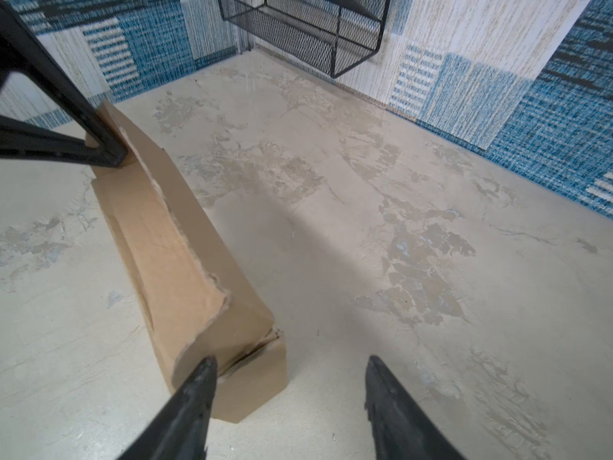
1. From the camera, how far is the spot at pixel (118, 266)?
29.5 cm
2. Which one is closer up, the spot at pixel (511, 380) or the spot at pixel (186, 107)?
the spot at pixel (511, 380)
3. In this picture, how far from the camera is the spot at pixel (50, 25)?
42.1 cm
4. How far from the spot at pixel (50, 25) is the spot at pixel (118, 266)?
45.7 cm
5. Is the spot at pixel (358, 104) in front of the spot at pixel (362, 155), as seen from the camera? Write 1 for yes and 0 for no.
0
6. I'd like the distance from the camera to the spot at pixel (13, 108).
43.6 cm
